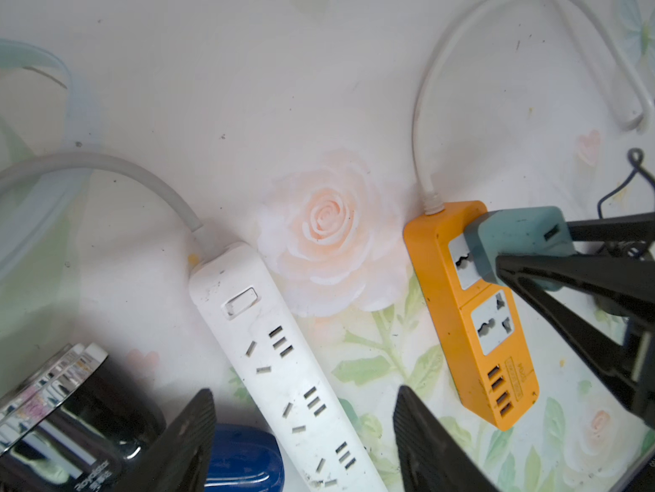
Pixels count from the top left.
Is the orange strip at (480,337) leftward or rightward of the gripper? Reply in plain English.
Easy: right.

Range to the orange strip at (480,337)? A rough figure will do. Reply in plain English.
That's 0.20 meters.

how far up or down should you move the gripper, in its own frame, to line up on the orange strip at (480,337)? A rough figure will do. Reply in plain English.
It's 0.06 meters down.

